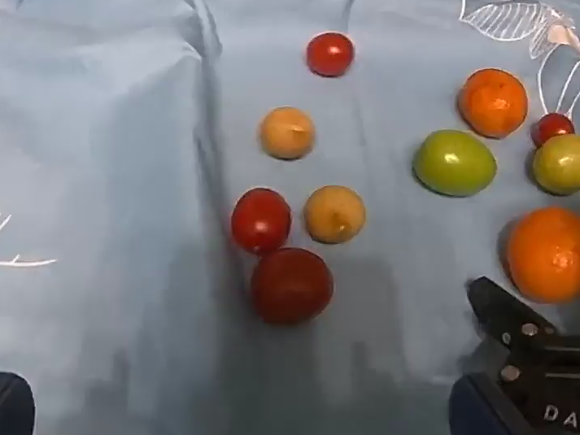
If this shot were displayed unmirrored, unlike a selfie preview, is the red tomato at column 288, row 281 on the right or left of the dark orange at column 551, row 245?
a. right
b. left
b
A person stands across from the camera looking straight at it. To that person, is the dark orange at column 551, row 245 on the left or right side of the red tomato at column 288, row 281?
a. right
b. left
b
